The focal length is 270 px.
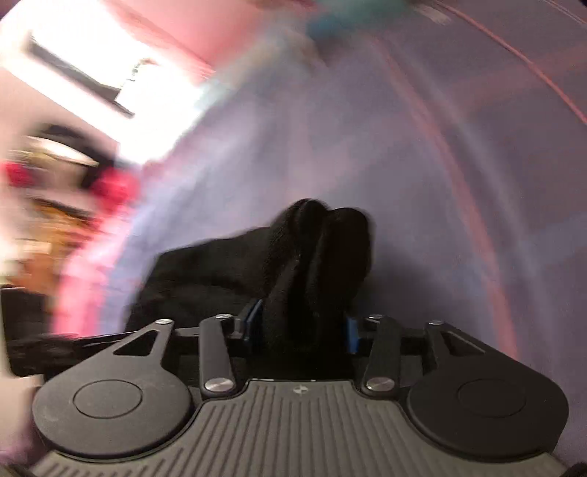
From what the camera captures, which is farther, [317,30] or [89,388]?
[317,30]

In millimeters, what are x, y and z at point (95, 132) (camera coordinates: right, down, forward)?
(-1602, -855, 1625)

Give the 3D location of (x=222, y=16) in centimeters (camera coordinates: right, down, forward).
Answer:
(-37.1, -111.7, 99.5)

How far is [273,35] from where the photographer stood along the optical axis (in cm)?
71.6

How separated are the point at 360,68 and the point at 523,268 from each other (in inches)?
11.44

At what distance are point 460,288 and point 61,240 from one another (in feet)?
7.68

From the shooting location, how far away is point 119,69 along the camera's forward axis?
127.4 centimetres

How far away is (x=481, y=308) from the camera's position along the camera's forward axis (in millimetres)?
120

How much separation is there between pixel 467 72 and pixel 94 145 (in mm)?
2460

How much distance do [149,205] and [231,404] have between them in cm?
73.7

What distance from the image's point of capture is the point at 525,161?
0.411ft

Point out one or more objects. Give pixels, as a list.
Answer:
- bright window (109, 69)

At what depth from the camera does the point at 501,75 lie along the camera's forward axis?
0.495 feet

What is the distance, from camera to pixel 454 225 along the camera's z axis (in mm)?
150

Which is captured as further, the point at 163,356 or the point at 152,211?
the point at 152,211

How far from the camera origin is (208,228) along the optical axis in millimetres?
378

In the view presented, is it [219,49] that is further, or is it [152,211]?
[219,49]

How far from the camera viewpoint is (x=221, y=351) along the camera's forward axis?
71 mm
